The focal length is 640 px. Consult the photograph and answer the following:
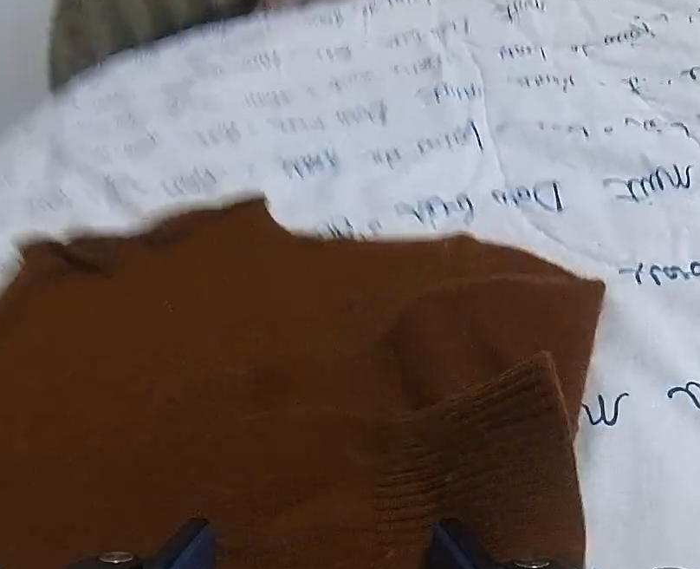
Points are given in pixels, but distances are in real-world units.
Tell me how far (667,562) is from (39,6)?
1.256m

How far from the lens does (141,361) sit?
0.277 meters

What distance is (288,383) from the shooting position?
242 mm

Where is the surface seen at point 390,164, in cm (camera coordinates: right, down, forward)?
(2.3, -6.9, 36.8)

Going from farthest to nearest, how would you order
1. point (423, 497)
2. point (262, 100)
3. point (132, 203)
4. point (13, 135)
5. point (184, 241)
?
point (13, 135) → point (262, 100) → point (132, 203) → point (184, 241) → point (423, 497)

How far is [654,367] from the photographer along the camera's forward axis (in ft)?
0.659

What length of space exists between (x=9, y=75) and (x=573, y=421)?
120.7 centimetres

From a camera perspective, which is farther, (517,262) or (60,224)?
(60,224)

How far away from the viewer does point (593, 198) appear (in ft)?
0.960

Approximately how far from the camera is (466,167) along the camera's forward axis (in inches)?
13.57

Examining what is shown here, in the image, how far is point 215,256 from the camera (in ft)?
1.085

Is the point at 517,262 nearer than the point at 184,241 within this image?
Yes

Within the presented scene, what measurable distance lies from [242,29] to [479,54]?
1.021 ft

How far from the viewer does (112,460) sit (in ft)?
0.763

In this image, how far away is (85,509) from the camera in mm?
216

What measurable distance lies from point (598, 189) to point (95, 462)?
0.844 feet

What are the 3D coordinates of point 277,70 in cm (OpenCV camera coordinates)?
(-6.1, -18.6, 53.8)

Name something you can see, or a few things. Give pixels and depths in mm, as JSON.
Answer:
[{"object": "brown knitted garment", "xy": [178, 408], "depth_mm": 247}]
